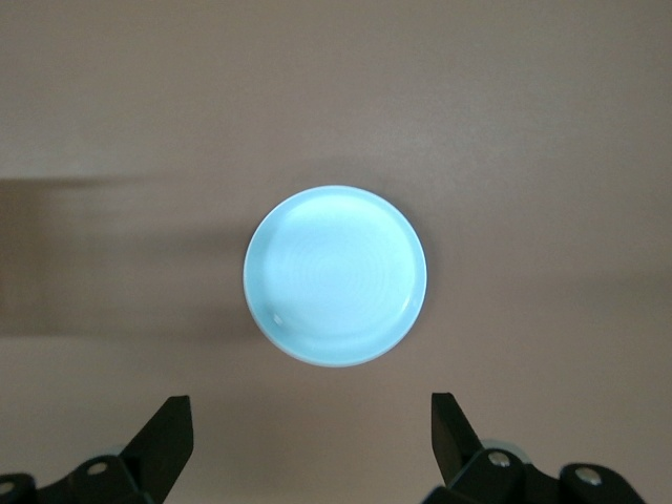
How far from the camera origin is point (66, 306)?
0.43 m

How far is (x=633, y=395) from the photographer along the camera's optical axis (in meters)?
0.43

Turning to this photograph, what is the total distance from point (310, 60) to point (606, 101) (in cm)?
28.8

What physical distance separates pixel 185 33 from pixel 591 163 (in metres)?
0.42

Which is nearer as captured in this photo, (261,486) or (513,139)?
(513,139)

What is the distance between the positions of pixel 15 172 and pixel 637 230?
637 mm

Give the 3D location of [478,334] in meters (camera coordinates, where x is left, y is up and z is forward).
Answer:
(-0.147, -0.085, 0.428)

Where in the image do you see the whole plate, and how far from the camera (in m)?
(336, 275), 0.420 m

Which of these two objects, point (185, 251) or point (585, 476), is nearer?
point (585, 476)

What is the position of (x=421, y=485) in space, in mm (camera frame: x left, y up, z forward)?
(-94, -263, 456)

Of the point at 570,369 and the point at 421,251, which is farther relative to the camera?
the point at 570,369

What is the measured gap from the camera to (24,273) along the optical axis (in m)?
0.43

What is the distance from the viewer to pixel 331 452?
453 mm

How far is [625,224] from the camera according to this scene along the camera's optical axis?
1.328 ft

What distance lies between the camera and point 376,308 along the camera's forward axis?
0.42 m

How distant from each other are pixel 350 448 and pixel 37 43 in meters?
0.53

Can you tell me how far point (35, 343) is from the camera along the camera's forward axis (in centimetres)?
44.1

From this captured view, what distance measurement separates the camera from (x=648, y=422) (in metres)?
0.44
